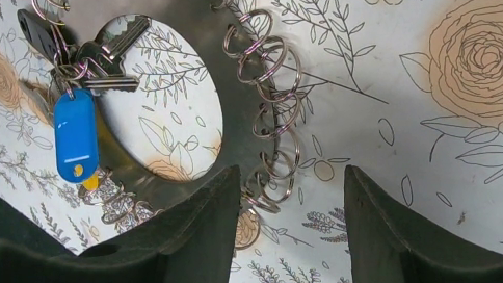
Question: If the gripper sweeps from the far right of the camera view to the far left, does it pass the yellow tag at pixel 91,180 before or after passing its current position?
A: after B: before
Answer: A

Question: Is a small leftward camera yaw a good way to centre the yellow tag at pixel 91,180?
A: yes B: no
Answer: A

